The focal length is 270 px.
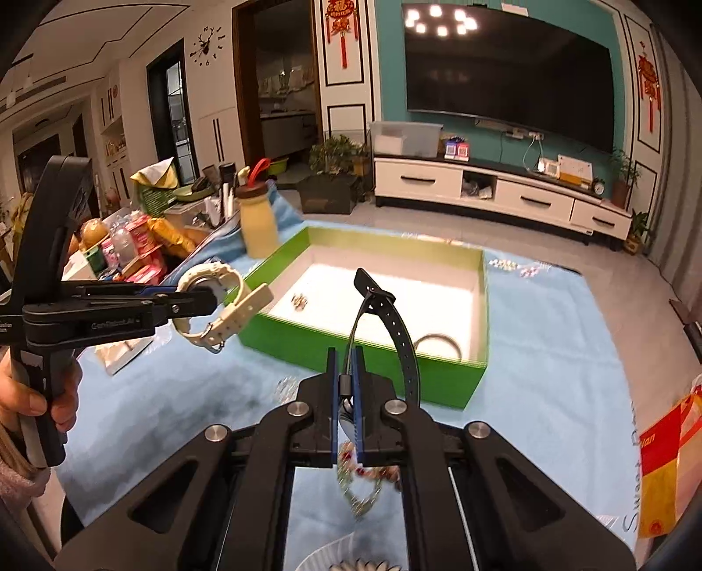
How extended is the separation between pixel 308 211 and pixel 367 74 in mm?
1178

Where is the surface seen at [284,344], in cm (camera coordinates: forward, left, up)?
(27.5, 6.6, -6.1)

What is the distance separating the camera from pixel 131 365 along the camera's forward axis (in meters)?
0.284

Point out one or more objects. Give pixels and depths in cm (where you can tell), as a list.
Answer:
- cream watch [220,303]
- metal bangle [437,345]
- black watch [395,325]: 13.9 cm
- green box [369,350]

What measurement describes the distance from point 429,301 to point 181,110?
438.4cm

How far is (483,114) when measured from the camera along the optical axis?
1425 millimetres

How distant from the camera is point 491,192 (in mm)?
1573

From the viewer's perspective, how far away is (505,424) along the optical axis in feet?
0.681

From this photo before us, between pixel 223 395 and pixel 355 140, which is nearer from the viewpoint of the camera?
pixel 223 395

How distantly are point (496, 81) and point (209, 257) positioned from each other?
2020mm

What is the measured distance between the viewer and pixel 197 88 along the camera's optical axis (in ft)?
6.662

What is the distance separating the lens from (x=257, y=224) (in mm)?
468

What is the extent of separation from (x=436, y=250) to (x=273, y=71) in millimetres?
4406

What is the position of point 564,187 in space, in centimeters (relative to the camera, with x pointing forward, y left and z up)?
(125.7, -142.9, 64.9)

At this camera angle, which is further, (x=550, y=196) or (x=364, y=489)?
(x=550, y=196)

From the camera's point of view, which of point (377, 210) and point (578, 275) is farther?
point (377, 210)

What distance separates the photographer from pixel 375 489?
0.176m

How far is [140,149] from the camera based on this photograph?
8.228 feet
